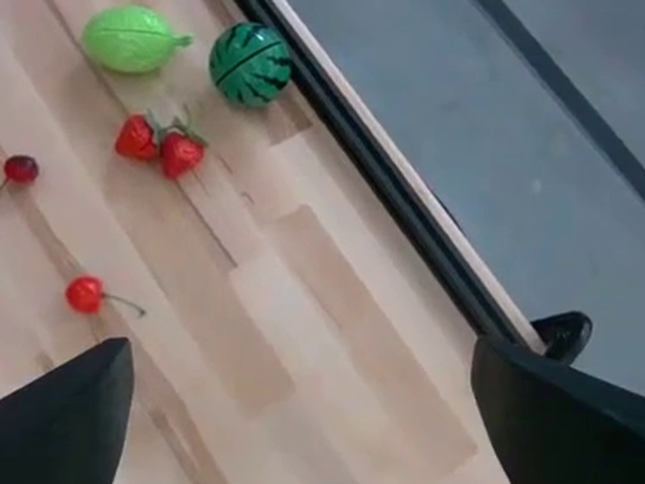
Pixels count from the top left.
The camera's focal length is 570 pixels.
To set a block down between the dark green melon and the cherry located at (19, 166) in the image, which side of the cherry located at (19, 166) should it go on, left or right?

Right.

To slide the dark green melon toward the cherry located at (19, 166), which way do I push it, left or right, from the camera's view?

Left.

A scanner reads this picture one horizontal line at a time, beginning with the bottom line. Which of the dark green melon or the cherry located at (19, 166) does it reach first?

The cherry.

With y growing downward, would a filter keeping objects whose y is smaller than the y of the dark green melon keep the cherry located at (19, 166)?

No.

